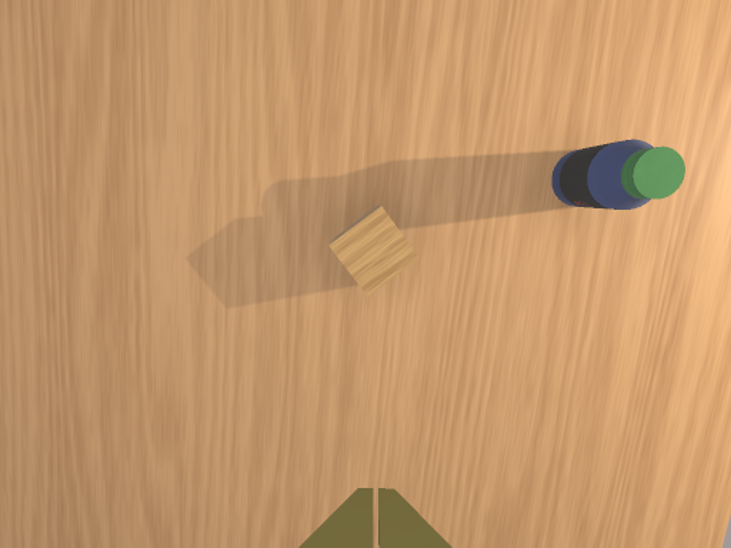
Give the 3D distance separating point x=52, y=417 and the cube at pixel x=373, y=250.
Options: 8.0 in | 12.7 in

12.7 in

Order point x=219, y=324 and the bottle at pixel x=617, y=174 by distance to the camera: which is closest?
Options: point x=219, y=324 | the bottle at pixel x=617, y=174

the bottle at pixel x=617, y=174

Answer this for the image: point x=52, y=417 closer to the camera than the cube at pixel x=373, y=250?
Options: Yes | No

No

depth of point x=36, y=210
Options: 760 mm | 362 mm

362 mm

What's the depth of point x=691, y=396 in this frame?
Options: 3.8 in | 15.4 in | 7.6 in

15.4 in

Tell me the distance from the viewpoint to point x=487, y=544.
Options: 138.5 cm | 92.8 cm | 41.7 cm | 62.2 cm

41.7 cm

